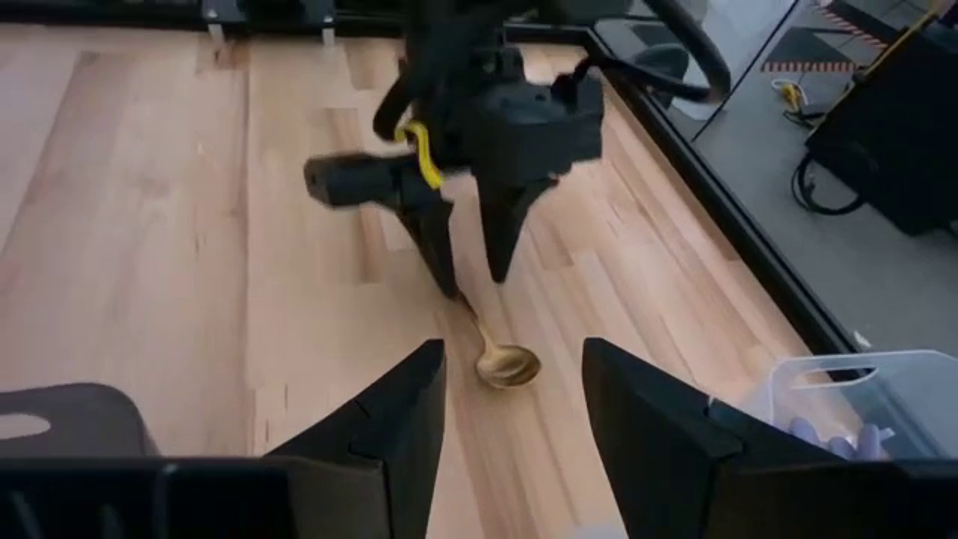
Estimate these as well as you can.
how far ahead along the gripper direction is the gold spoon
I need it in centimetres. 16.1 centimetres.
